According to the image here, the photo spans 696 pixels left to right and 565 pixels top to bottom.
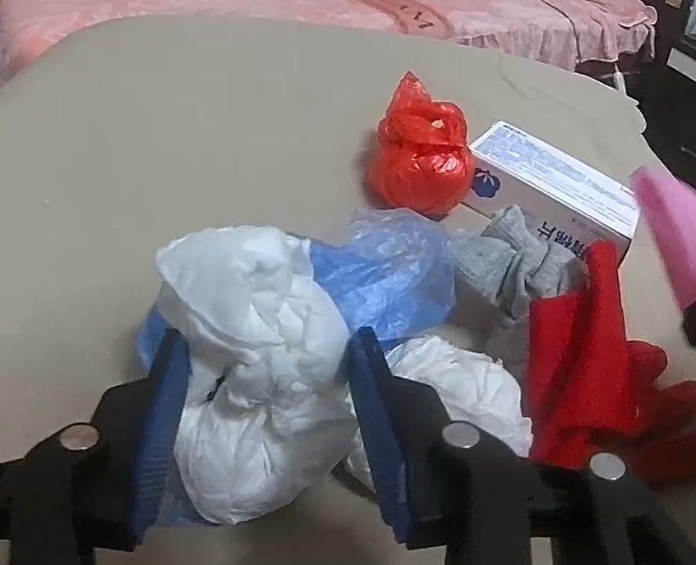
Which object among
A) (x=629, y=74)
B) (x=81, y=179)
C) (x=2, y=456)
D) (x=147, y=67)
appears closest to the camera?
(x=2, y=456)

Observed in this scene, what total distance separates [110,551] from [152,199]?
16.8 cm

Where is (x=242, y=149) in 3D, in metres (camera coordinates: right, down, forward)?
(-0.060, -0.076, 0.278)

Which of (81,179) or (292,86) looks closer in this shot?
(81,179)

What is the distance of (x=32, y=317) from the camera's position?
0.170m

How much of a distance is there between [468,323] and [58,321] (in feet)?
0.545

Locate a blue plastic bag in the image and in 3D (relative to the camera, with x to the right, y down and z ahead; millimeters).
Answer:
(387, 272), at (13, -3, 167)

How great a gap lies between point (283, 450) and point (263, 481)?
10mm

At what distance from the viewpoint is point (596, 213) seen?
0.235m

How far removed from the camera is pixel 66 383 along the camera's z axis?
155mm

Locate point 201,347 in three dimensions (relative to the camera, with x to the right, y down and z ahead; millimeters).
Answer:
(-35, 16, 118)

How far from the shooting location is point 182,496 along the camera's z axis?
12.7 cm

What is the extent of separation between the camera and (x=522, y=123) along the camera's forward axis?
365mm

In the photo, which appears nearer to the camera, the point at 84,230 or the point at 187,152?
the point at 84,230

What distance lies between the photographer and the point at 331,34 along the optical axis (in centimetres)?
42.7

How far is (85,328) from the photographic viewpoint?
17.3 cm

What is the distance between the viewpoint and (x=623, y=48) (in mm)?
1299

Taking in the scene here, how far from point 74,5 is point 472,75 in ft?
1.982

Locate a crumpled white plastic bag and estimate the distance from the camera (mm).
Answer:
(260, 350), 116 mm
